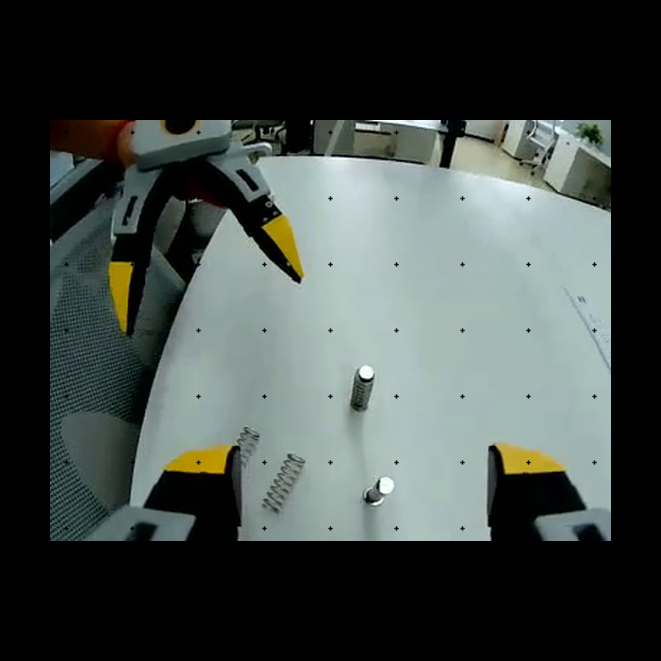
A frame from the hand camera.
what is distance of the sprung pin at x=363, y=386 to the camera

23.7 cm.

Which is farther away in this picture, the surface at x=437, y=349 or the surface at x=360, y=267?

The surface at x=360, y=267.

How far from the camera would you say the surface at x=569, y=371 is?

29.0 cm.

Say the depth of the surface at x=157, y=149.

16.8 cm.

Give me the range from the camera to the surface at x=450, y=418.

26.3 cm.

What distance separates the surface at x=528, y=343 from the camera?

31.8 cm.

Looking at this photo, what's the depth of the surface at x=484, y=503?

20.7 cm.

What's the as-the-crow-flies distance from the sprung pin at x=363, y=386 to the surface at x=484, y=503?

15.3 cm.

